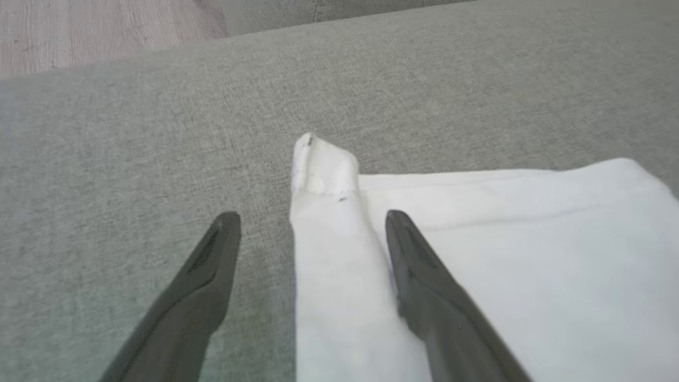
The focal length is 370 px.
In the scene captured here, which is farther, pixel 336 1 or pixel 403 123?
pixel 336 1

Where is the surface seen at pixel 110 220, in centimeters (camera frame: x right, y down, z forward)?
(-7.3, 0.9, 11.0)

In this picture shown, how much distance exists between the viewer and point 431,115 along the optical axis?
148mm

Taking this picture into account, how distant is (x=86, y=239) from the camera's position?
106mm

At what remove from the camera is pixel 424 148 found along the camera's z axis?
0.455 ft

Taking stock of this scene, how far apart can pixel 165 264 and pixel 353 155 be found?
71 mm

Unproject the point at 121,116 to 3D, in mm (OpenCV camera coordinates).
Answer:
(-84, -29, 134)

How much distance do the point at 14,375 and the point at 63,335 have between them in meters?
0.015

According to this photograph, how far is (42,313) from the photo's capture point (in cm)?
9.3

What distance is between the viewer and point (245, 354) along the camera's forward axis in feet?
0.311

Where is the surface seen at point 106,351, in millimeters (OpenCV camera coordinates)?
(-62, 43, 91)

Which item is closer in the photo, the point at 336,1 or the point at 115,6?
the point at 336,1

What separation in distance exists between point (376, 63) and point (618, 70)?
116mm

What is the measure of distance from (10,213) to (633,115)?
241 mm

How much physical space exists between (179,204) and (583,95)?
17.2cm

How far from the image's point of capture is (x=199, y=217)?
4.47 inches

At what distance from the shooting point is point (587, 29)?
198mm

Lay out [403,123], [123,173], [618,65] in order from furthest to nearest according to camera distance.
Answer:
[618,65], [403,123], [123,173]

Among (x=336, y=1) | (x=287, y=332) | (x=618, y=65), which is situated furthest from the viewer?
(x=336, y=1)

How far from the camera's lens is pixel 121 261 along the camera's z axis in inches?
4.08

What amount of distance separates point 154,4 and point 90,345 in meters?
0.781

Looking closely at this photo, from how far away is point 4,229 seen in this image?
0.343 feet

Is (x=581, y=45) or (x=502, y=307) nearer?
(x=502, y=307)
